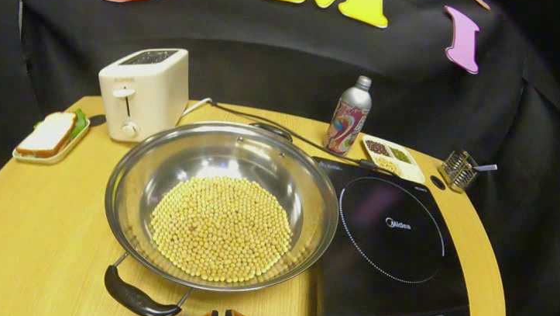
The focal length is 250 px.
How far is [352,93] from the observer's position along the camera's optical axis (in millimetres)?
456

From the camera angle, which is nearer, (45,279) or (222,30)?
(45,279)

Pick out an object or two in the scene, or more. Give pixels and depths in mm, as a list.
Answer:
- small snack tray (392, 158): 538 mm
- white toaster (143, 92): 332 mm
- steel pot (221, 160): 349 mm
- black induction cooktop (393, 253): 259 mm
- sandwich (51, 137): 301 mm
- metal bottle (348, 116): 465 mm

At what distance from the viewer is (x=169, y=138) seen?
30.5 centimetres

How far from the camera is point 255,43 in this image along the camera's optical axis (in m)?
0.608

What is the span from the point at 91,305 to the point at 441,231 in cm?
47.7

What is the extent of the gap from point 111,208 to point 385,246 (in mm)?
306

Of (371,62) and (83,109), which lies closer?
(83,109)

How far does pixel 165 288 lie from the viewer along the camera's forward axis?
19.4cm

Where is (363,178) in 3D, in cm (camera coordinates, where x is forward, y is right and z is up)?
(37.3, 13.1, -3.0)

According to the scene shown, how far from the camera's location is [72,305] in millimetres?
136

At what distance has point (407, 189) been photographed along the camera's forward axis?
384 mm

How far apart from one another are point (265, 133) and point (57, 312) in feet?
1.176

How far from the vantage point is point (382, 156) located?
1.731ft

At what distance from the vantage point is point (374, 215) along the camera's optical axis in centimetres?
30.7

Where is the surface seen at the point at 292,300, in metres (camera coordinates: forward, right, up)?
(0.222, 0.020, -0.167)

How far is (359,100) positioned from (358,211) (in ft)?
0.827

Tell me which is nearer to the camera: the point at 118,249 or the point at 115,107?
the point at 118,249
